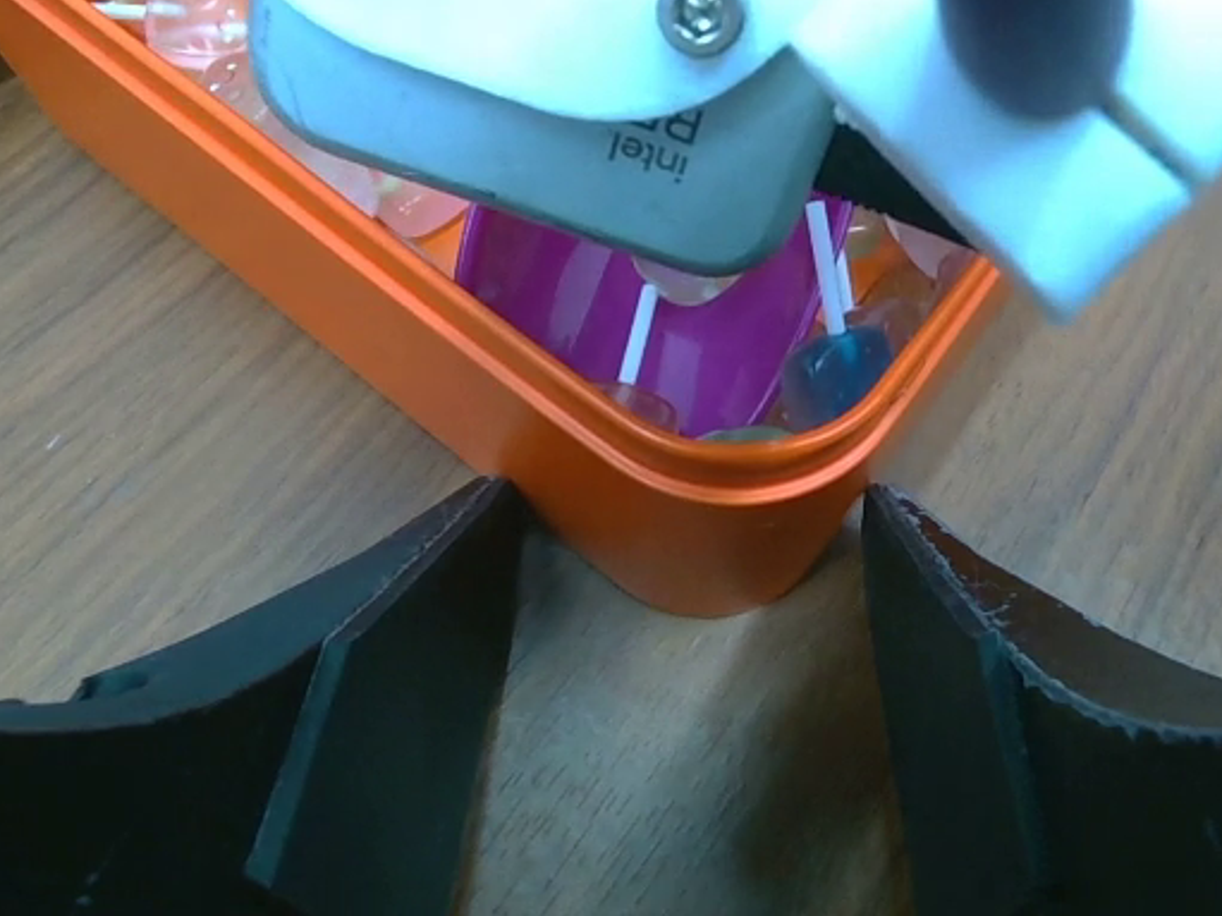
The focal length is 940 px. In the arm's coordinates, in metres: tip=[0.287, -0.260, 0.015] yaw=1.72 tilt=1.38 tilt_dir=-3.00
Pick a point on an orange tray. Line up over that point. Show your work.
Orange tray: at (709, 529)
Where the gripper would land: (691, 506)
Gap right in the picture: about 0.001 m
Gap up in the picture: about -0.017 m
Picture right, in the arm's axes = (cos(yaw), sin(yaw)) = (cos(1.72), sin(1.72)) = (-0.149, 0.989)
Picture up, in the arm's axes = (-sin(yaw), cos(yaw)) = (-0.989, -0.149)
Move = gap right * picture right + gap up * picture up = 0.001 * (-0.149, 0.989) + (-0.017) * (-0.989, -0.149) = (0.017, 0.004) m
Goal = tip + move = (0.287, -0.260) + (0.017, 0.004) = (0.304, -0.256) m
Distance to move = sqrt(0.017^2 + 0.004^2) = 0.017 m
Lined up to begin with (within 0.02 m)? 0.017 < 0.02, so yes
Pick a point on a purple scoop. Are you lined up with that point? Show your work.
Purple scoop: at (560, 285)
Where the gripper would land: (691, 506)
Gap right in the picture: about -0.021 m
Gap up in the picture: about 0.021 m
Picture right, in the arm's axes = (cos(yaw), sin(yaw)) = (cos(1.72), sin(1.72)) = (-0.149, 0.989)
Picture up, in the arm's axes = (-sin(yaw), cos(yaw)) = (-0.989, -0.149)
Move = gap right * picture right + gap up * picture up = -0.021 * (-0.149, 0.989) + 0.021 * (-0.989, -0.149) = (-0.018, -0.024) m
Goal = tip + move = (0.287, -0.260) + (-0.018, -0.024) = (0.269, -0.284) m
Distance to move = sqrt((-0.018)^2 + (-0.024)^2) = 0.030 m
Lined up (within 0.02 m)? 0.030 >= 0.02, so no
